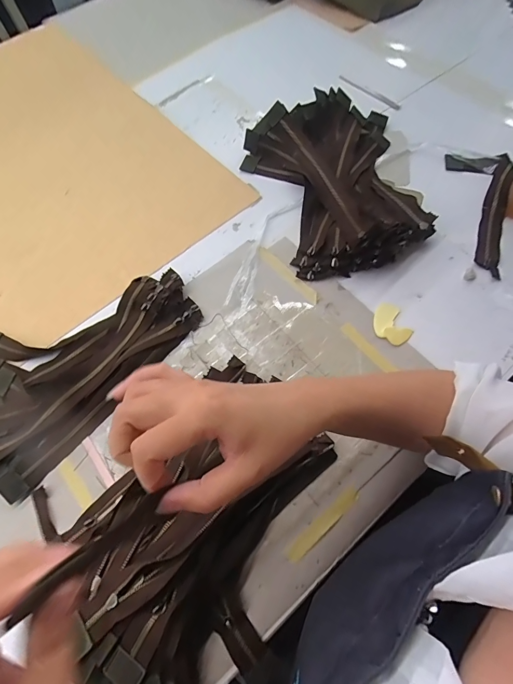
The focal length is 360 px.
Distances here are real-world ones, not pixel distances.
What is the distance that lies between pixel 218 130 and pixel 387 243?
39.5 cm

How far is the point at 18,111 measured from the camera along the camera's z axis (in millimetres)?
623

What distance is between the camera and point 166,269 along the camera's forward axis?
548 mm

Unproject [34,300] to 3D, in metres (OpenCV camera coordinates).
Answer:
(-0.339, -0.064, 0.552)

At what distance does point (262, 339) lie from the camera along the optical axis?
0.500m

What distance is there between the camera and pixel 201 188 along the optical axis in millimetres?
612

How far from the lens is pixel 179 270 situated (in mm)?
551

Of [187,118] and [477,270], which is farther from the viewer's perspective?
[187,118]

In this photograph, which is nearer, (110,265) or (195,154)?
(110,265)

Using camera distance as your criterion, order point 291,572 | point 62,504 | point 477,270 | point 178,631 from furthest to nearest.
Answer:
point 477,270 > point 62,504 > point 291,572 > point 178,631

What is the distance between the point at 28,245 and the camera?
0.572 m

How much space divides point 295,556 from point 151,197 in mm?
559

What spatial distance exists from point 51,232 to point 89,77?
0.300m

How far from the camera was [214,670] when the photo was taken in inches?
13.94

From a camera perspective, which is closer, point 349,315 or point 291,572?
point 291,572

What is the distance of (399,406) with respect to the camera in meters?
0.313

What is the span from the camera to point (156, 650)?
1.088 ft

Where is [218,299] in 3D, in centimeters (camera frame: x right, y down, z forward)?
(-5.5, -6.2, 52.2)

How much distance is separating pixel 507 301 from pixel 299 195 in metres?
0.339

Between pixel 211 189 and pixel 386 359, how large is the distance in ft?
1.300

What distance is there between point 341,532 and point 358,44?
3.023 ft

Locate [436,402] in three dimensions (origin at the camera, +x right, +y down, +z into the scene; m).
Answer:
(0.168, 0.057, 0.339)

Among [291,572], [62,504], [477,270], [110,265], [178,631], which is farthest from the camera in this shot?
[110,265]
